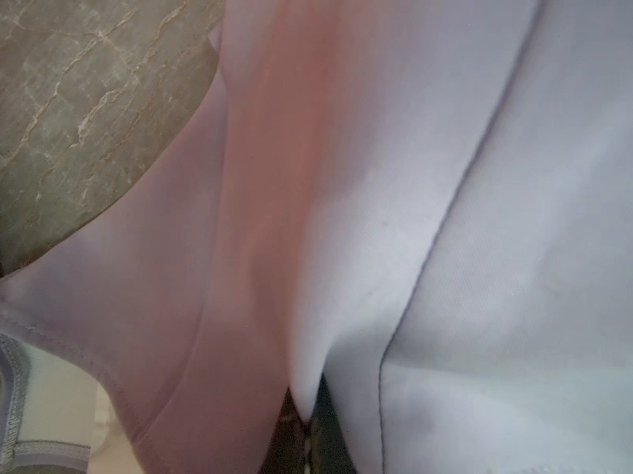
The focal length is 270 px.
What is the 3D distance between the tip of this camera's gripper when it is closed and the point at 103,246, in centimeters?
14.1

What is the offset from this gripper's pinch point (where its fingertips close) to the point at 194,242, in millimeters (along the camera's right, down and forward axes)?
(-63, -47, 46)

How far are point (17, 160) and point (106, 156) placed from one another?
0.076m

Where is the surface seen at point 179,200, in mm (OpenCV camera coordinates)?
(-77, -19, 147)

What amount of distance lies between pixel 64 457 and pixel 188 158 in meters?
0.186

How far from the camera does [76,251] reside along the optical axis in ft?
0.497

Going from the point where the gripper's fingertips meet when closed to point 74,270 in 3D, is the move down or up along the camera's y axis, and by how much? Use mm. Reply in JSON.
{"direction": "up", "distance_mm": 32}

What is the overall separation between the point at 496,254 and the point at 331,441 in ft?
0.188

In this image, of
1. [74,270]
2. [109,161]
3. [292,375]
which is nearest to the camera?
[292,375]

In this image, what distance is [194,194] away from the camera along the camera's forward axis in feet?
0.479

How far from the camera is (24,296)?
0.141 m

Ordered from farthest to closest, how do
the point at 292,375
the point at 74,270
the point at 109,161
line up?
the point at 109,161, the point at 74,270, the point at 292,375

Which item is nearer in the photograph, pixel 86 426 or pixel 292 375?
pixel 292 375

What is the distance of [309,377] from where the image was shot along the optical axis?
0.257 feet

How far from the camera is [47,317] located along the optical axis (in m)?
0.141

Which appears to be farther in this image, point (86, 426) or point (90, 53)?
point (90, 53)

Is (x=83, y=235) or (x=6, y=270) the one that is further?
(x=6, y=270)

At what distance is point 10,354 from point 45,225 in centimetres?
7.9

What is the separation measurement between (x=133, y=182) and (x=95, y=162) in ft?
0.109

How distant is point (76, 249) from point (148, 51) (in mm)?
127

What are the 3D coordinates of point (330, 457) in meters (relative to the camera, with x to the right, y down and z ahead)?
(0.003, 0.047, 0.061)

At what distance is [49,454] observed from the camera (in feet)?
0.521

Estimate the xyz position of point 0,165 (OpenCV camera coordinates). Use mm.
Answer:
(-229, -48, 184)

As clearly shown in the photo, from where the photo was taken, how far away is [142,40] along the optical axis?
174mm

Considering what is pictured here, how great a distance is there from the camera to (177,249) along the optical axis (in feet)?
0.472

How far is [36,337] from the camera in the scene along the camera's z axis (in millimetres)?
139
